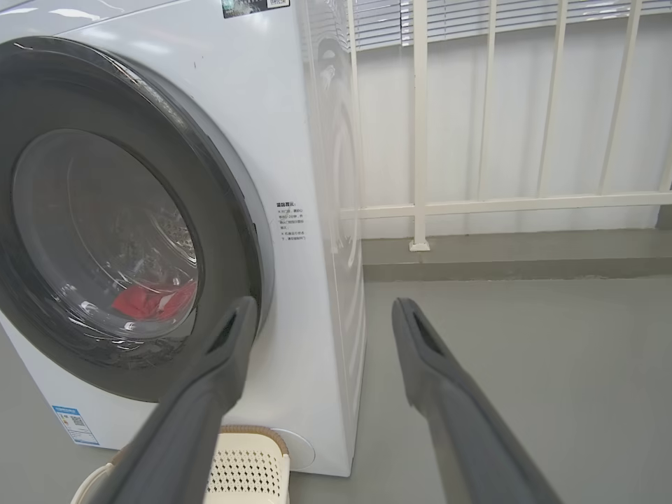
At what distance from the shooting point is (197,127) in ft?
1.106

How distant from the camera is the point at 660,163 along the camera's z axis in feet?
3.656

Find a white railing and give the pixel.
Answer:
(421, 140)

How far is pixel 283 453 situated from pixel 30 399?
0.819 m

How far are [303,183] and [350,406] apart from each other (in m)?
0.378

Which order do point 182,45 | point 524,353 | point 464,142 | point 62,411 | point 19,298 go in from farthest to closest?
1. point 464,142
2. point 524,353
3. point 62,411
4. point 19,298
5. point 182,45

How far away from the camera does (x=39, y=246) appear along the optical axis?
0.486 metres

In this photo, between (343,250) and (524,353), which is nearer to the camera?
(343,250)

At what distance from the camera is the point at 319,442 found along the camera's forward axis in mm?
540

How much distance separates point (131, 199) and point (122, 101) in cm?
18.7

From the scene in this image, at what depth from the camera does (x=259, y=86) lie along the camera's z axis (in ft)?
1.113

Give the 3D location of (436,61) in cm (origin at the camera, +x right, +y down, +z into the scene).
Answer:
(31.1, -59.1, 107.3)

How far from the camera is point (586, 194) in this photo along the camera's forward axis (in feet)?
3.924

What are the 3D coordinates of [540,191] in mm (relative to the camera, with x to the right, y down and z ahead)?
(685, -205, 1190)

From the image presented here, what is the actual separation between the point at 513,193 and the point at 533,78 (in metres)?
0.364

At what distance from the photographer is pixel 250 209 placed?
36.7cm

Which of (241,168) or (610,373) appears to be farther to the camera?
(610,373)

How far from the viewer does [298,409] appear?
1.697 feet
